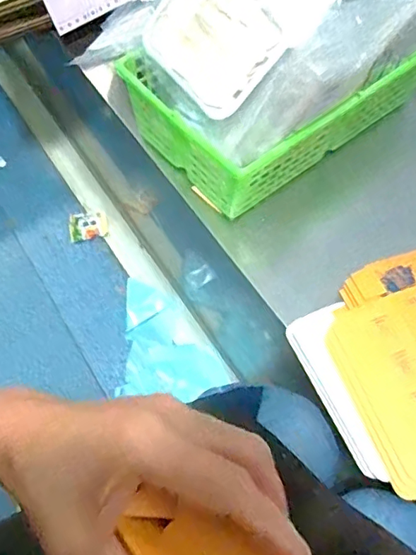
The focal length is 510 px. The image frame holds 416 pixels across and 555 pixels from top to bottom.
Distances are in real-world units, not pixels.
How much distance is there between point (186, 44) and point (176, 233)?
0.51m

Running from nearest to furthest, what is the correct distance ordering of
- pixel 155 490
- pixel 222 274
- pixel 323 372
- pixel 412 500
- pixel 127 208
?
pixel 155 490 < pixel 412 500 < pixel 323 372 < pixel 222 274 < pixel 127 208

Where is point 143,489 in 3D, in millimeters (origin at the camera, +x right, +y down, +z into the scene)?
(-26, 84, 201)

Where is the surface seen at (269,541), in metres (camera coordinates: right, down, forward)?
(0.024, 0.103, 0.202)

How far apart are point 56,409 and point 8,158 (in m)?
1.01

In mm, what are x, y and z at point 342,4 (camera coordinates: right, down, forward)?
(125, -256, 494)

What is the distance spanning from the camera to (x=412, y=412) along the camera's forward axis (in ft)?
1.51

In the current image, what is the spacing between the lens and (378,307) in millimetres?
495

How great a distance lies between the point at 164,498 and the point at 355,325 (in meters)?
0.33

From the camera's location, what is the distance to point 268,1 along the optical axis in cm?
49.2

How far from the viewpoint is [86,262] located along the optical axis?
1016 millimetres

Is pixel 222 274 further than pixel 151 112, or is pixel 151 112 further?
pixel 222 274

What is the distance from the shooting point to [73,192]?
3.534ft

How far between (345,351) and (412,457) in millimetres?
102

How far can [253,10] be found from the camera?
491 millimetres

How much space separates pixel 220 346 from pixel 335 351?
1.732ft

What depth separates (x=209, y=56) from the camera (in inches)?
20.48

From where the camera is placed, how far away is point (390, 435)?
1.502 feet

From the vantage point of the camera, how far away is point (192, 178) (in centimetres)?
59.1

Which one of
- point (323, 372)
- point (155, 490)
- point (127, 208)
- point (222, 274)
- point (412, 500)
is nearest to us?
point (155, 490)

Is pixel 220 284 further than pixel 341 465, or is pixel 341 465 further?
pixel 220 284

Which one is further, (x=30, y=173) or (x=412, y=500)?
(x=30, y=173)

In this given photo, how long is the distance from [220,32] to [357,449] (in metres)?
0.41
